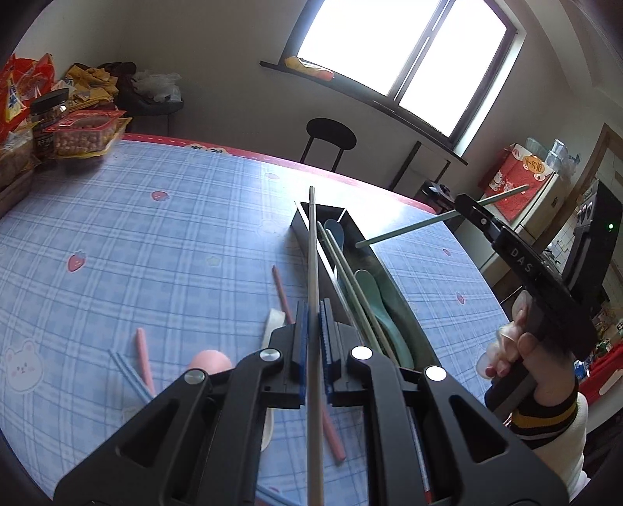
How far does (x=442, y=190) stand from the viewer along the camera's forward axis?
1.281 m

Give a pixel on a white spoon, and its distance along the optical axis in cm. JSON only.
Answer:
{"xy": [275, 319], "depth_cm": 23.7}

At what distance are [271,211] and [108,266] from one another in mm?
250

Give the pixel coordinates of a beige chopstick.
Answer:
(312, 257)

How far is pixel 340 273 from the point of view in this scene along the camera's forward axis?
0.292m

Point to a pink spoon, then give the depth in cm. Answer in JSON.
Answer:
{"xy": [208, 360], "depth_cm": 16.9}

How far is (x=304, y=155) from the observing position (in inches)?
42.59

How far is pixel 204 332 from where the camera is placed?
19.6 cm

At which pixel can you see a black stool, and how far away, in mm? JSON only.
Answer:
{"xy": [331, 136], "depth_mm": 1030}

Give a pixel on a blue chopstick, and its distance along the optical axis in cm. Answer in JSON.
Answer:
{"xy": [129, 374], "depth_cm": 13.4}

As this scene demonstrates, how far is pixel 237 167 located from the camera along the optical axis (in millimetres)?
428

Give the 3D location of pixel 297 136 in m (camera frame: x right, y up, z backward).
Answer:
(-0.072, 0.598, -1.164)

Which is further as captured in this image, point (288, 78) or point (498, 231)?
point (288, 78)

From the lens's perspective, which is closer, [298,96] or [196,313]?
[196,313]

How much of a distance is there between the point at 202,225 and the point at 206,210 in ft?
0.109

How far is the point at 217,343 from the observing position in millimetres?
194

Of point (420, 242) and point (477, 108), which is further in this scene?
point (477, 108)

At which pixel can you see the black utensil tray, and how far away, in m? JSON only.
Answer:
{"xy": [352, 230], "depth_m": 0.361}

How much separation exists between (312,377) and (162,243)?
0.235 metres

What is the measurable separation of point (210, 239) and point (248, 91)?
1.007 m

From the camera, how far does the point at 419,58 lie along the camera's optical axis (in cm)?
99.4

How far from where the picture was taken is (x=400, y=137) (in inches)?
50.38

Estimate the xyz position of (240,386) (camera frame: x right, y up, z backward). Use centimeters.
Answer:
(-2.1, -4.1, -6.2)
